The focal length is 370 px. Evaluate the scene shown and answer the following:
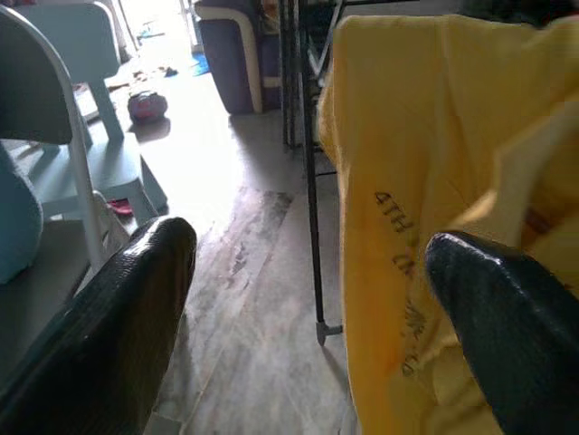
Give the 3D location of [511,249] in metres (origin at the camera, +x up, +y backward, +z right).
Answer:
(-0.007, -0.080, 0.049)

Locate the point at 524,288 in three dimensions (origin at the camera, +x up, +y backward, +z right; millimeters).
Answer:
(-13, -67, 43)

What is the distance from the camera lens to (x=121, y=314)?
0.06 metres

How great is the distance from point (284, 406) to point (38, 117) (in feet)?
2.13

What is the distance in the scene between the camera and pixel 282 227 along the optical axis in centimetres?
109.2

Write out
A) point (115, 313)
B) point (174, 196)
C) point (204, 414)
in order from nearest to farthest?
point (115, 313) → point (204, 414) → point (174, 196)

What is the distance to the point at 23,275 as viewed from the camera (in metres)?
0.52

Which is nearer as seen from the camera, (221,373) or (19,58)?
(19,58)

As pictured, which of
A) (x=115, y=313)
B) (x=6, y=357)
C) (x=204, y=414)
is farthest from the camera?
(x=204, y=414)

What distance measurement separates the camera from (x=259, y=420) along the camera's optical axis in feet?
2.32

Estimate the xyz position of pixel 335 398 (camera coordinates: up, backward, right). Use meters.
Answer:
(-0.366, -0.731, 0.088)

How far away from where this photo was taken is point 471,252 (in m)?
0.08

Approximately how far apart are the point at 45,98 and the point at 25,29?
8.1cm

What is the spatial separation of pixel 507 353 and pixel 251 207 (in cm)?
111.3

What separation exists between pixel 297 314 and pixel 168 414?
0.34 m

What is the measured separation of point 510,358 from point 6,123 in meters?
0.58

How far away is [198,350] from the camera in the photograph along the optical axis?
82.2cm

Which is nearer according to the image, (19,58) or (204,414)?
(19,58)

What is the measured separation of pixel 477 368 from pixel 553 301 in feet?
0.08

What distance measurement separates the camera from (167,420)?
0.72 meters

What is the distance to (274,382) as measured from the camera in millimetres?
760

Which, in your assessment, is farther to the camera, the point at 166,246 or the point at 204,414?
the point at 204,414

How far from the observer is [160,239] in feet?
0.27
